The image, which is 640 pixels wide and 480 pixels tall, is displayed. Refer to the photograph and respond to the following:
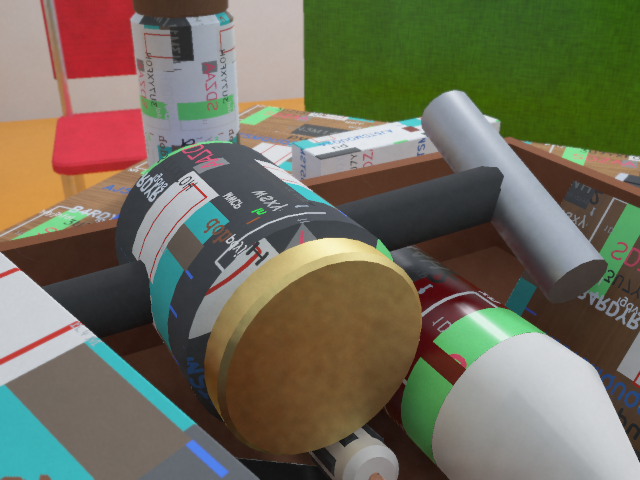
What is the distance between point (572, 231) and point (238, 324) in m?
0.144

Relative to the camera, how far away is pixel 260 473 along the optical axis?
267 millimetres

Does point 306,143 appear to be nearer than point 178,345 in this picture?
No

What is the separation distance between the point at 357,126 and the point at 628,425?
1.578 ft

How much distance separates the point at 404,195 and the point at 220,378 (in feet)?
0.380

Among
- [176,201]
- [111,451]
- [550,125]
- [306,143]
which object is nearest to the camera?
[111,451]

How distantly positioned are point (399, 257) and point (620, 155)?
1.342ft

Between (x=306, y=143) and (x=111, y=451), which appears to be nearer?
(x=111, y=451)

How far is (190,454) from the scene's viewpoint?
126 mm

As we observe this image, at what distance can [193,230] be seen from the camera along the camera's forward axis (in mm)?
236

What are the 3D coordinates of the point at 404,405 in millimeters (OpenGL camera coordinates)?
(32, -64, -262)

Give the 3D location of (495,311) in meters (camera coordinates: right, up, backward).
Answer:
(0.068, -0.028, -0.264)

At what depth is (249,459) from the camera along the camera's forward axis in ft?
0.898

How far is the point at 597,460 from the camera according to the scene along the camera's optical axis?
0.217 m

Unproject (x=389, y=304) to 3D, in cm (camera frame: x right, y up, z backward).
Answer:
(2.3, -2.2, -22.7)

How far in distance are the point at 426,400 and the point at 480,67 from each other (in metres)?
0.621

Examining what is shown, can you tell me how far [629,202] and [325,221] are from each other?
20.8 centimetres

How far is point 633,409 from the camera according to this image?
266 mm

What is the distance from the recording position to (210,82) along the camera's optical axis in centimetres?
50.2

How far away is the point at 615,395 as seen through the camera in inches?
10.73

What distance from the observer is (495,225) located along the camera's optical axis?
29.3 cm

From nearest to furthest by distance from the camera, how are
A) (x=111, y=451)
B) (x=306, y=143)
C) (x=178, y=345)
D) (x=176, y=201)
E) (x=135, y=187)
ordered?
(x=111, y=451), (x=178, y=345), (x=176, y=201), (x=135, y=187), (x=306, y=143)

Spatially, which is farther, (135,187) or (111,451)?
(135,187)
